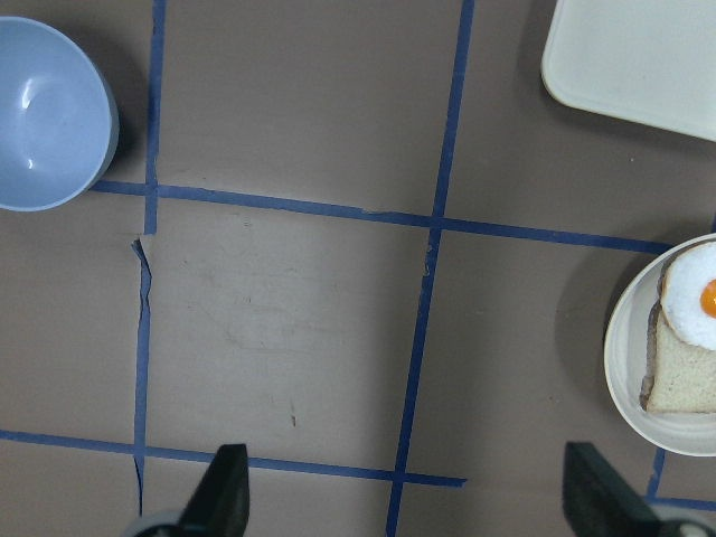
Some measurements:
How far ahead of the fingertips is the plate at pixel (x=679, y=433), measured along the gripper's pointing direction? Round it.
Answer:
29 centimetres
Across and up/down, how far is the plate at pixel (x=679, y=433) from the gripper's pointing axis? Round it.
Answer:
Right 27 centimetres, then down 12 centimetres
